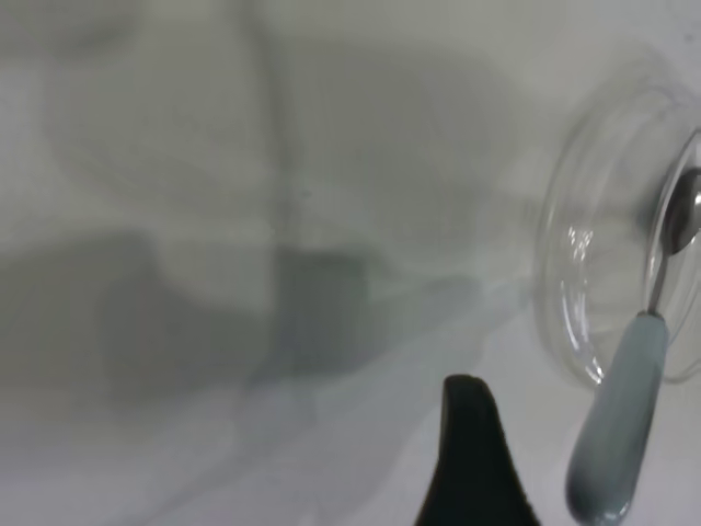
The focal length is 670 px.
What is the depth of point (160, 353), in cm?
10.8
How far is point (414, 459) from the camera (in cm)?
15.7
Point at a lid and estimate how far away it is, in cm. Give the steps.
Position in the image: (627, 145)
Opposite edges: (557, 357), (659, 70)
Apparent size = √((659 − 557)² + (357 − 70)²) = 305 px
True size ≈ 8.6 cm
Depth = focal length × true size ÷ apparent size = 670 × 8.6 ÷ 305 = 18.9 cm
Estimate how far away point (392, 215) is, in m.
0.135
